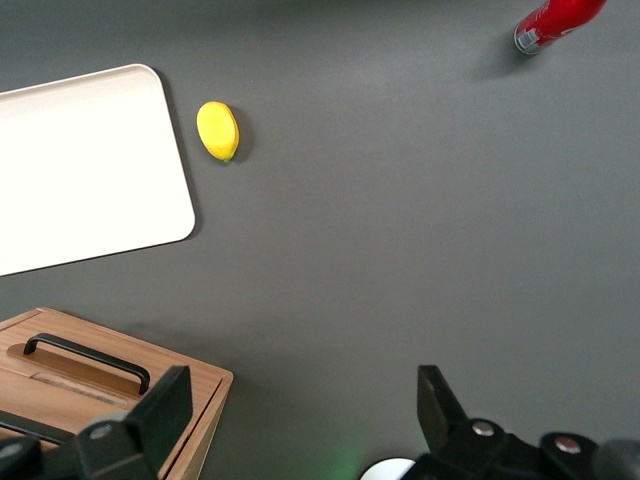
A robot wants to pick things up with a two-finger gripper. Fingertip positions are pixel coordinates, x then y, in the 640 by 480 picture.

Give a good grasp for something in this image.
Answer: [[200, 139], [246, 125]]

